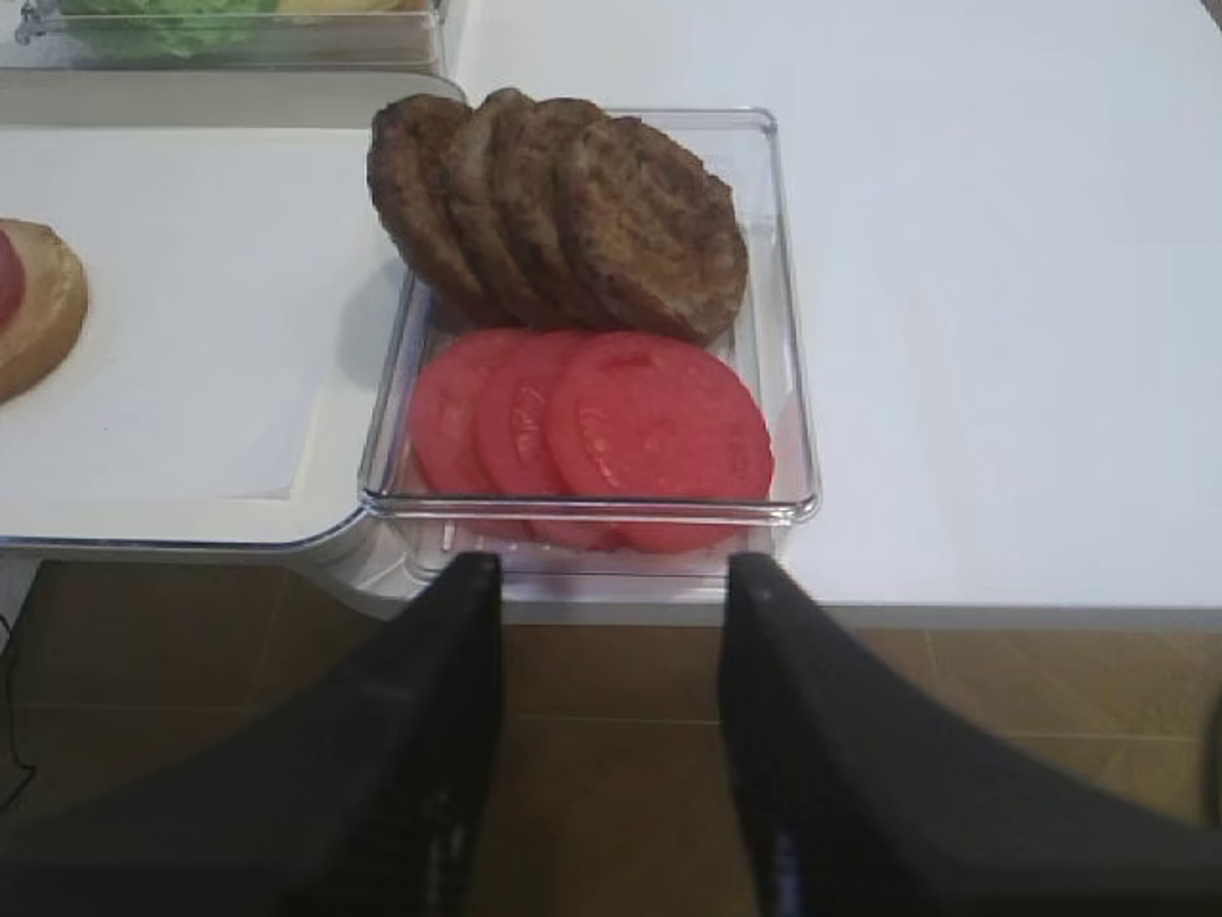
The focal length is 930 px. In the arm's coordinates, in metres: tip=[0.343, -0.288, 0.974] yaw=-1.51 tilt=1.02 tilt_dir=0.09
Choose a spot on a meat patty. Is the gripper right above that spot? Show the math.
Meat patty: at (652, 237)
Spot straight below the gripper: (638, 881)
Gap right in the image ≈ 0.010 m
Gap up in the image ≈ 0.207 m
Image right, in the arm's axes = (cos(yaw), sin(yaw)) = (cos(-1.51), sin(-1.51)) = (0.061, -0.998)
Image up, in the arm's axes = (-sin(yaw), cos(yaw)) = (0.998, 0.061)
Move = gap right × image right + gap up × image up = 0.010 × (0.061, -0.998) + 0.207 × (0.998, 0.061) = (0.207, 0.003) m
Target = tip + move = (0.343, -0.288) + (0.207, 0.003) = (0.550, -0.285) m
Length of the move = √(0.207² + 0.003²) = 0.207 m
Lined up (within 0.02 m)? 0.207 ≥ 0.02, so no
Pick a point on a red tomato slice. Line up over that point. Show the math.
Red tomato slice: at (652, 419)
Spot straight below the gripper: (638, 881)
Gap right in the image ≈ 0.007 m
Gap up in the image ≈ 0.137 m
Image right, in the arm's axes = (cos(yaw), sin(yaw)) = (cos(-1.51), sin(-1.51)) = (0.061, -0.998)
Image up, in the arm's axes = (-sin(yaw), cos(yaw)) = (0.998, 0.061)
Move = gap right × image right + gap up × image up = 0.007 × (0.061, -0.998) + 0.137 × (0.998, 0.061) = (0.137, 0.001) m
Target = tip + move = (0.343, -0.288) + (0.137, 0.001) = (0.480, -0.287) m
Length of the move = √(0.137² + 0.001²) = 0.137 m
Lined up already (within 0.02 m)? 0.137 ≥ 0.02, so no
